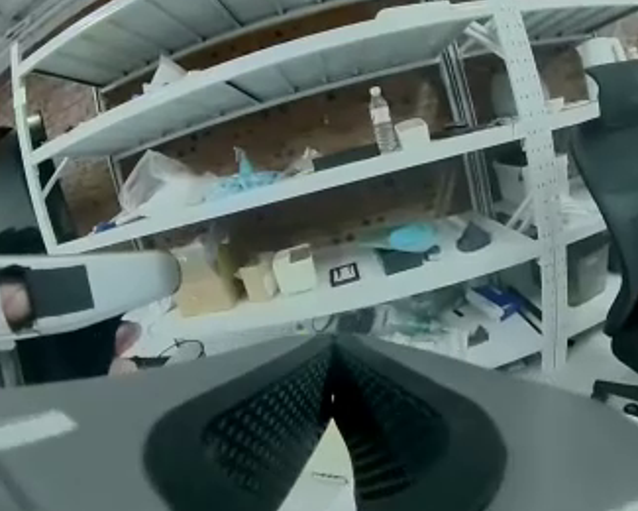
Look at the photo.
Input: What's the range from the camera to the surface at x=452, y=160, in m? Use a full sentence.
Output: From the viewpoint of this photo, the surface at x=452, y=160 is 1.35 m away.
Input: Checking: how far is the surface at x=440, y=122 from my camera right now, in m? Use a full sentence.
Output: In camera coordinates, the surface at x=440, y=122 has a depth of 1.29 m.
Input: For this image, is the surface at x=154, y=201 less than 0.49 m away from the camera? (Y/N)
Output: N
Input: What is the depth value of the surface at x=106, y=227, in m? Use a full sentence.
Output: The surface at x=106, y=227 sits 1.05 m from the camera.
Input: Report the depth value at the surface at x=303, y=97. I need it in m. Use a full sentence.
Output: From the look of it, the surface at x=303, y=97 is 1.33 m from the camera.
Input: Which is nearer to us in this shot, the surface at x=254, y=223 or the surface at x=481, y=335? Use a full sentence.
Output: Of the surface at x=254, y=223 and the surface at x=481, y=335, the shallower in depth is the surface at x=481, y=335.
